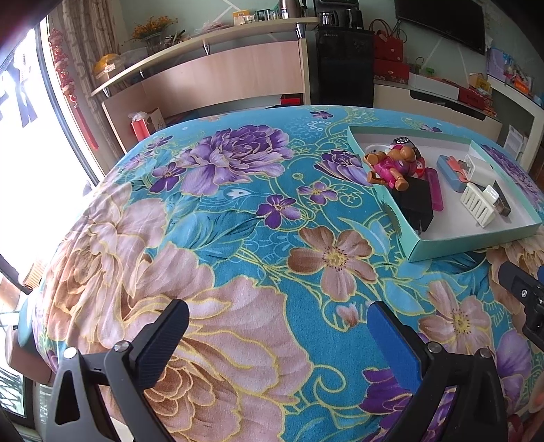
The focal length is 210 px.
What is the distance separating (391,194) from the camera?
18.4cm

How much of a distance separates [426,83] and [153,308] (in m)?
1.735

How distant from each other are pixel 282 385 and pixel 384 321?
3.28 inches

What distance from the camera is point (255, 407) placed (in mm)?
102

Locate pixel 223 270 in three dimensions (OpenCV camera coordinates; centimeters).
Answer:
(-4.3, 4.3, 18.3)

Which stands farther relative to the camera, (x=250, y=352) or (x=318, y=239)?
(x=318, y=239)

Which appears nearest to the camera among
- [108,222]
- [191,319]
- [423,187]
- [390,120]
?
[191,319]

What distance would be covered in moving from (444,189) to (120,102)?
67.00 inches

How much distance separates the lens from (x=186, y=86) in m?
1.257

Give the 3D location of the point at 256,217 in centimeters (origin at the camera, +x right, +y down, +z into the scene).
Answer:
(-1.6, -0.4, 22.1)

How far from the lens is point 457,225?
6.92 inches

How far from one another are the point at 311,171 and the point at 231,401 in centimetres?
26.2

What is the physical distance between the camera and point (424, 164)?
9.13 inches

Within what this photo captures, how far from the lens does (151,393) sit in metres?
0.108

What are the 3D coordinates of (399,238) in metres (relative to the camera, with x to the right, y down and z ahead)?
(0.120, 0.014, 0.176)

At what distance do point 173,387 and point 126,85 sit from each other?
187.5 cm

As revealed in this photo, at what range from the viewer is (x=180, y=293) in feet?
0.563

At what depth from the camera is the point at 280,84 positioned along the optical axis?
1.250m

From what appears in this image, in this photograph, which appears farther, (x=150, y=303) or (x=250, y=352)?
(x=150, y=303)

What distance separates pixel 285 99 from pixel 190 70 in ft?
2.395

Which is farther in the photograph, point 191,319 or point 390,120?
point 390,120

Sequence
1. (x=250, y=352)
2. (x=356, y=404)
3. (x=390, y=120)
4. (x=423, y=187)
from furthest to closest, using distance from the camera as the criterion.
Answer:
1. (x=390, y=120)
2. (x=423, y=187)
3. (x=250, y=352)
4. (x=356, y=404)

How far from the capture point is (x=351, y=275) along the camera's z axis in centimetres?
16.2
